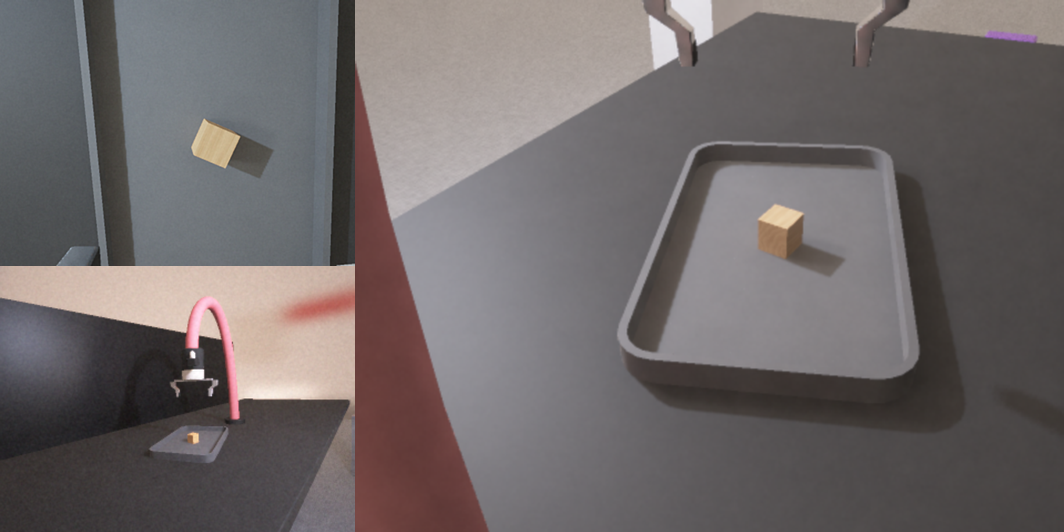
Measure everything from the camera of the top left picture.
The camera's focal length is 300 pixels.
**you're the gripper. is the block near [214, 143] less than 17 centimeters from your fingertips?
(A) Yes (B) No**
(A)

